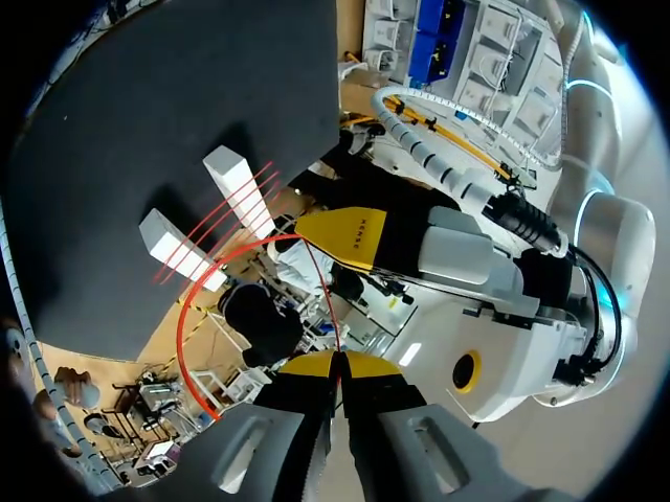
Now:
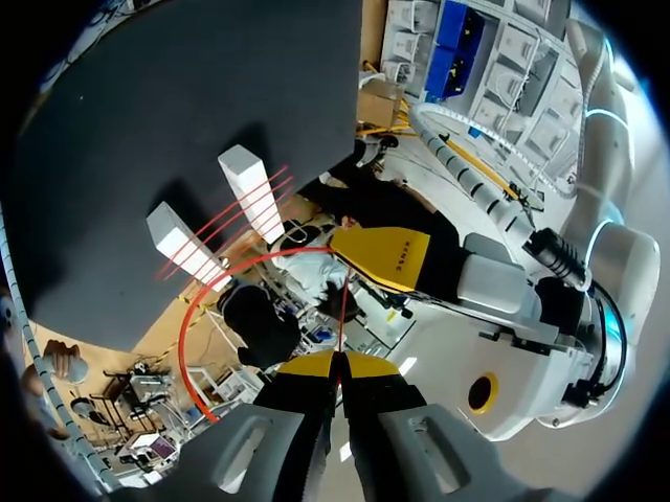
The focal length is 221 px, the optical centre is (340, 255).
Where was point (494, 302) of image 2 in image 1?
[459, 274]
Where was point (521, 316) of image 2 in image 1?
[494, 288]
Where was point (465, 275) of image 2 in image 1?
[424, 248]
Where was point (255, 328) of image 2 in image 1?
[257, 327]
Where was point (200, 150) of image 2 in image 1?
[186, 154]
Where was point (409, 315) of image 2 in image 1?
[410, 301]
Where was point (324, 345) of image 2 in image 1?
[328, 337]
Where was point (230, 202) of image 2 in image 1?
[219, 202]
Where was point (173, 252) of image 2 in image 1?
[166, 256]
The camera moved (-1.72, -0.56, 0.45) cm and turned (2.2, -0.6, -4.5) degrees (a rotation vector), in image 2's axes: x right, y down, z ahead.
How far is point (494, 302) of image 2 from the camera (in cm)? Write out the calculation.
In image 1: (459, 274)
Lens distortion: too large to triangulate
Depth: about 7.5 cm
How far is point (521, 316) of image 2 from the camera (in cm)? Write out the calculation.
In image 1: (494, 288)
Lens distortion: too large to triangulate
Depth: about 7.3 cm
